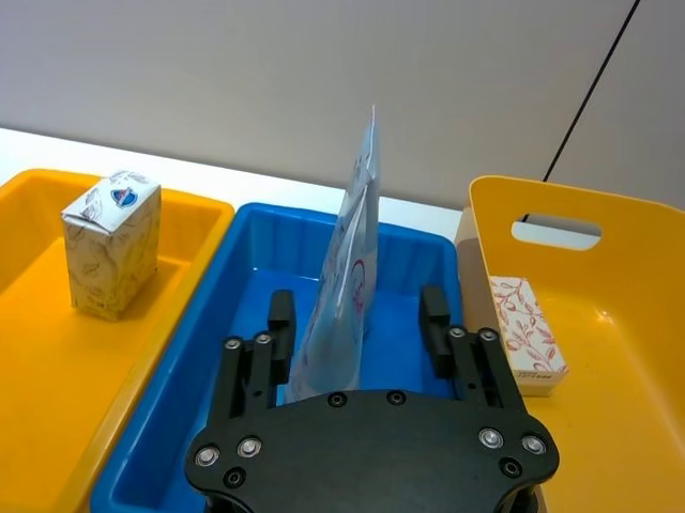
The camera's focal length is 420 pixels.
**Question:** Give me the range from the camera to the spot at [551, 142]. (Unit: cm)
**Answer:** 46.1 centimetres

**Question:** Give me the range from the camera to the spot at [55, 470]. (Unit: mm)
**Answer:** 245 millimetres

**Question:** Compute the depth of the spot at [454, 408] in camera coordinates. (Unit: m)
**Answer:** 0.113 metres

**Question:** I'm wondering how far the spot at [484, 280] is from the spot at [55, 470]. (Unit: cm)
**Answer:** 28.3 centimetres

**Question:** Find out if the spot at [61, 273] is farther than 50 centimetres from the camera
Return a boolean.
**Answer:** false

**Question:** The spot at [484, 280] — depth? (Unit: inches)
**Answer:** 10.6 inches

